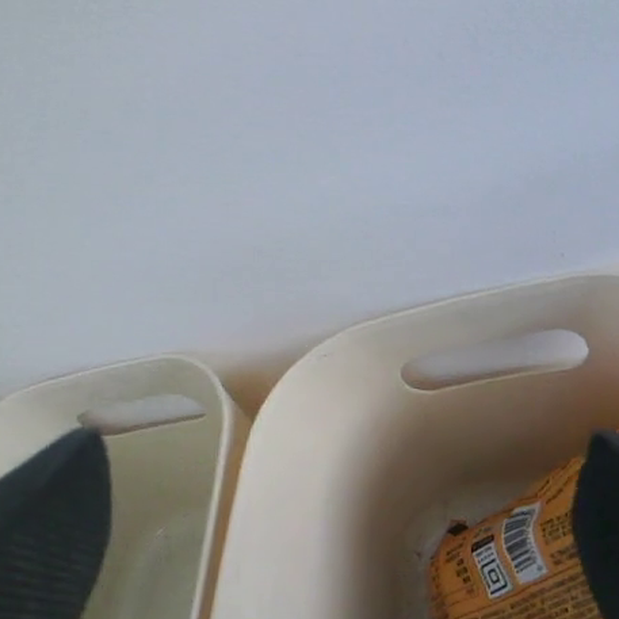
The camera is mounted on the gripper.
Horizontal side of the fingertips where the packet appears: right
Relative to the packet, the circle bin located at (x=365, y=461) is on the left in the image.
Vertical direction in the photo, the packet to the circle bin located at (x=365, y=461): up.
